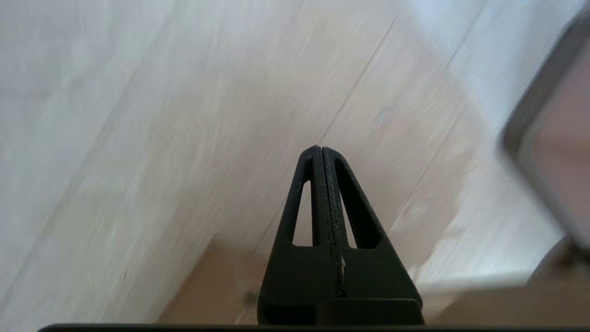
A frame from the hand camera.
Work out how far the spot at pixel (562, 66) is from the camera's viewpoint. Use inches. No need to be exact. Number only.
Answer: 15
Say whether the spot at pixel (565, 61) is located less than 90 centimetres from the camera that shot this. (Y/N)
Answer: Y
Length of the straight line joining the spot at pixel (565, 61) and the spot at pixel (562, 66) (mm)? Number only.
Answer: 8
